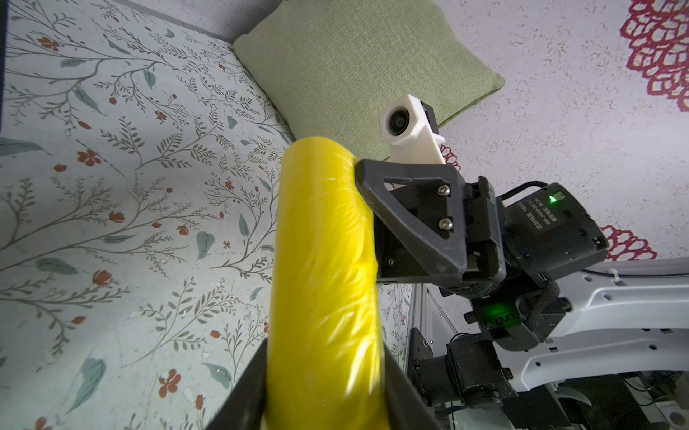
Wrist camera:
Given 100 mm, is the spot at pixel column 586, row 279 nearer the camera than that? (Y/N)
N
Distance from camera to the spot at pixel column 355, row 82: does it exceed 700 mm? (Y/N)
N
How far do you reckon the spot at pixel column 223, row 280 is from the spot at pixel column 355, row 82? Answer in millimeters.
~385 mm
The spot at pixel column 223, row 280 — depth? Answer in millimeters.
253 mm from the camera.
